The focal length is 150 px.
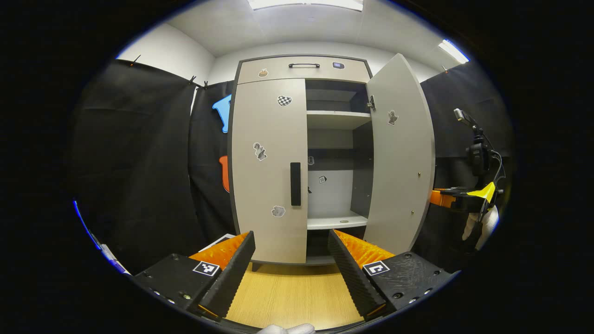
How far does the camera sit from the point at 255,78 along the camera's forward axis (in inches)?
16.63

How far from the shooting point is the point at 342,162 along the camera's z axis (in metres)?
0.724

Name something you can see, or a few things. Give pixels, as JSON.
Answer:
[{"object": "wooden floor", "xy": [292, 297]}]

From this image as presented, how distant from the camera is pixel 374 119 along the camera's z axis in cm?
41.2

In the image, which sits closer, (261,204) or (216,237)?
(261,204)

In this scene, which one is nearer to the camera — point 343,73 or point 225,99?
point 343,73

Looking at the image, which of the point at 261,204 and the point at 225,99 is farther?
the point at 225,99

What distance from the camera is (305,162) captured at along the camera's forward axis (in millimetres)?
440

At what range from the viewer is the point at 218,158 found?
0.922 metres

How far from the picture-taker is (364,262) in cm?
7.6

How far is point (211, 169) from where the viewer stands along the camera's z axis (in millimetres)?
910

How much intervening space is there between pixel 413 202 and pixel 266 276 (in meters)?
0.689

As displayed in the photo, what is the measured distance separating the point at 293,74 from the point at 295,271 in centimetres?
95.7

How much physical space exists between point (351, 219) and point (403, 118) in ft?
1.520

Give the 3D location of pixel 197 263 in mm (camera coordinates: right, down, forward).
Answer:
(-64, 70, 61)

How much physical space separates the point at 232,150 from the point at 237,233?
343 millimetres

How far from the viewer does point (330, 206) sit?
0.754 m

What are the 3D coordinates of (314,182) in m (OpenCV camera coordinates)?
(0.094, 0.078, 0.745)
